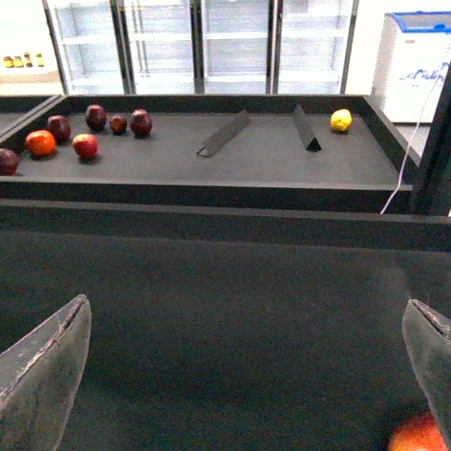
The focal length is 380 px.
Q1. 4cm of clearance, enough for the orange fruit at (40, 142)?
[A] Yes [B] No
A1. [B]

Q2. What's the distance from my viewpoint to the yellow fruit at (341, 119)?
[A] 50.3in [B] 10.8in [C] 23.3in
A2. [A]

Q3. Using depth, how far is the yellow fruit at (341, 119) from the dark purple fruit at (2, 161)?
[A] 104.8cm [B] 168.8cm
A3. [A]

